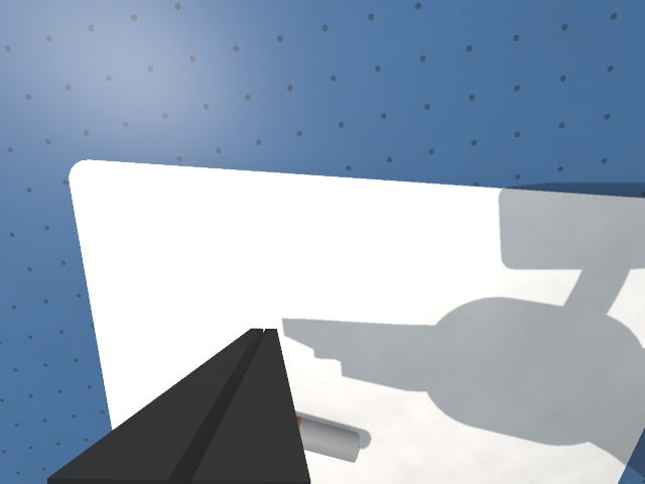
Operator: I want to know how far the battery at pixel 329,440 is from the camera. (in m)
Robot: 0.165 metres
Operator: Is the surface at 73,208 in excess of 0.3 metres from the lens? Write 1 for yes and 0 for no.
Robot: 0
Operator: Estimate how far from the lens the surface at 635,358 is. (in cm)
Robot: 16.1 centimetres
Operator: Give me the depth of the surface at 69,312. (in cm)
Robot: 16.2 centimetres
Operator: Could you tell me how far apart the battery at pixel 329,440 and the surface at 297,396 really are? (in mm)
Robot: 27 millimetres
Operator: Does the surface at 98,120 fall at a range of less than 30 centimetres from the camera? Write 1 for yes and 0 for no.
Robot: 1
